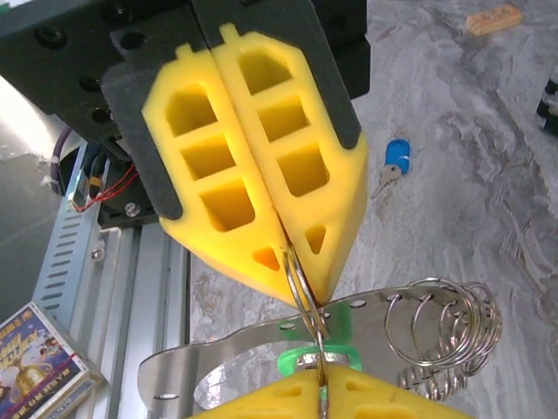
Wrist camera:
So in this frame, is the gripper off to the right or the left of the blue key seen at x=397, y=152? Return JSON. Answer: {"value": "left"}
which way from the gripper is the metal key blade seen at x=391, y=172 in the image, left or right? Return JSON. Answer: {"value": "right"}
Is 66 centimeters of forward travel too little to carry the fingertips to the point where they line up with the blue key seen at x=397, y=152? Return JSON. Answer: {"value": false}
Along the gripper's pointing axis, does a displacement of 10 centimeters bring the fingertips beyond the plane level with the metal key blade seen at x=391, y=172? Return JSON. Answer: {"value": false}
